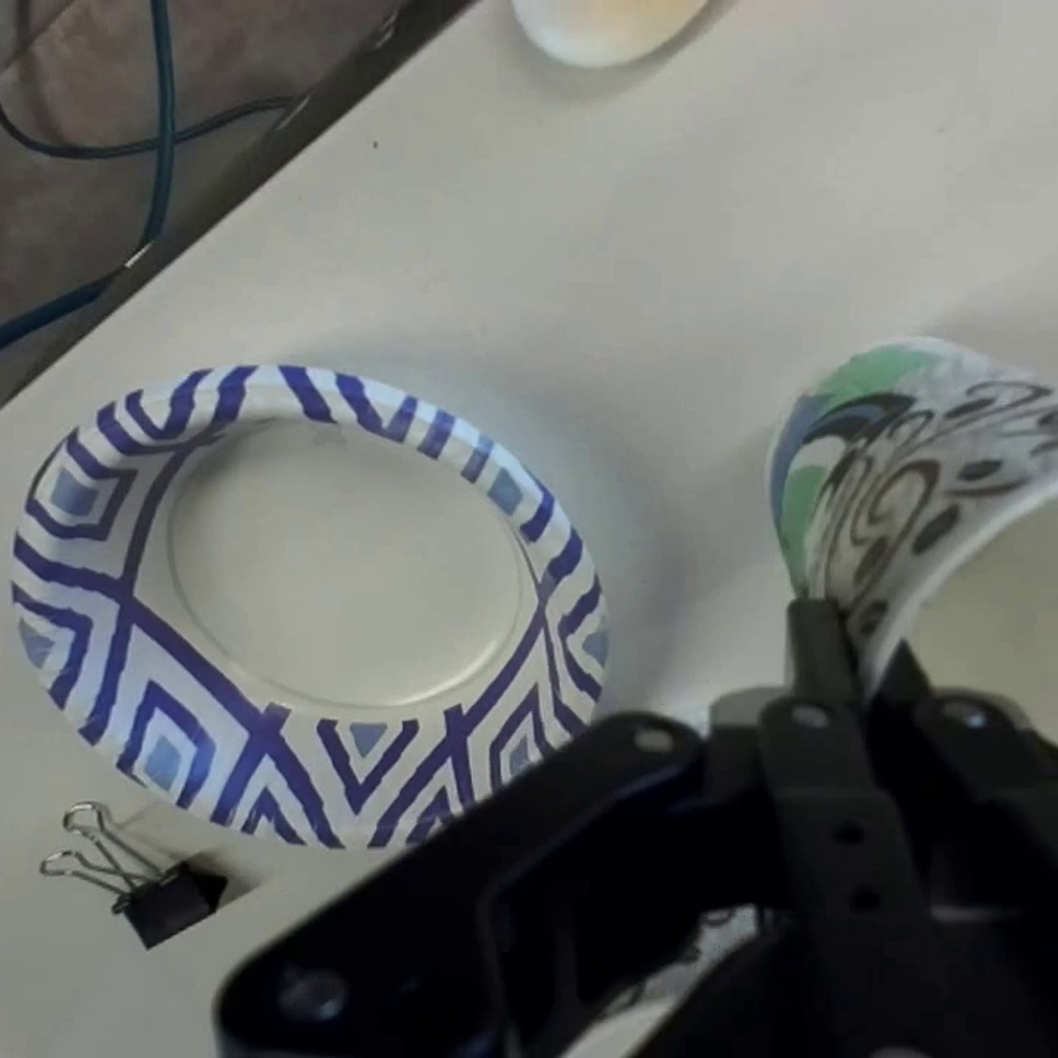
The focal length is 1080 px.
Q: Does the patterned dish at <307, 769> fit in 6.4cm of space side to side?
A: nope
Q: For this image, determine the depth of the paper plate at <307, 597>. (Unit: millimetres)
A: 311mm, roughly.
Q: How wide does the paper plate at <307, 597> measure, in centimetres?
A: It's about 14.7cm across.
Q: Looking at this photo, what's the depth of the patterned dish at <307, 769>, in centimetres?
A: Close to 32.0cm.
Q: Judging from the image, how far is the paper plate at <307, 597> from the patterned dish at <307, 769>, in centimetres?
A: My estimate is 5.2cm.
